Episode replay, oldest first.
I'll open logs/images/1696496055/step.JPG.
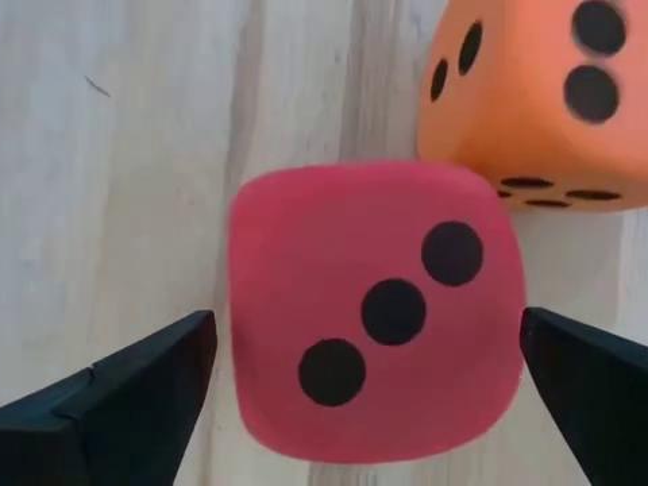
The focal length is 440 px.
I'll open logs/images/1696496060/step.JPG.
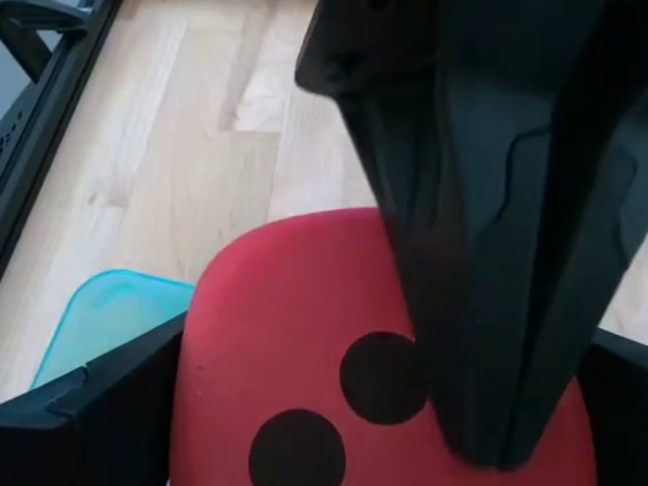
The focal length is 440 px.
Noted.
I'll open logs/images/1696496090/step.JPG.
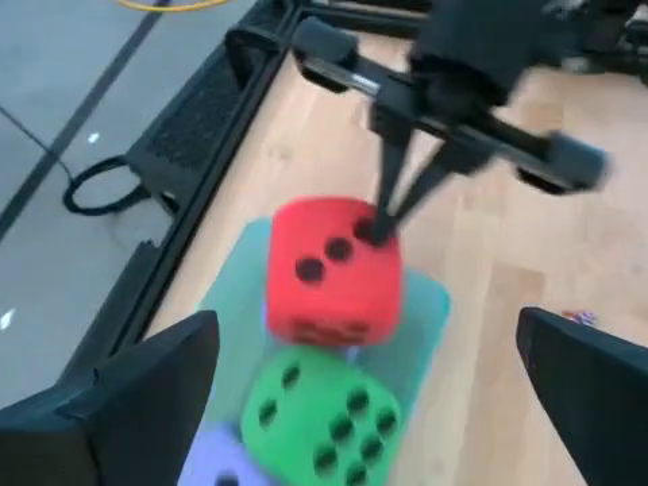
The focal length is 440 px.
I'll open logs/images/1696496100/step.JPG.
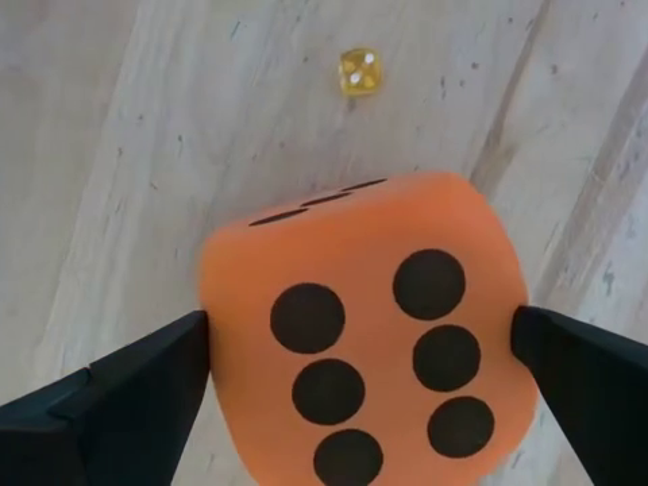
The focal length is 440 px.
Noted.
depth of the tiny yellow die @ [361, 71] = 0.145 m
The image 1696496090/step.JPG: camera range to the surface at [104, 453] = 0.062 m
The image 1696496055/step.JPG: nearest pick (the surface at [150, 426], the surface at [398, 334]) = The surface at [150, 426]
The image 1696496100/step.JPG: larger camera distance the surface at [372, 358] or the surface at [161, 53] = The surface at [161, 53]
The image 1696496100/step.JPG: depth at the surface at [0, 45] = 0.135 m
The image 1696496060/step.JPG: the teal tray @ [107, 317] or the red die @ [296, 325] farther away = The teal tray
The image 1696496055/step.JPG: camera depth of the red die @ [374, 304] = 0.113 m
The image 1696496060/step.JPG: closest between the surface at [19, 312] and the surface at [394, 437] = The surface at [394, 437]
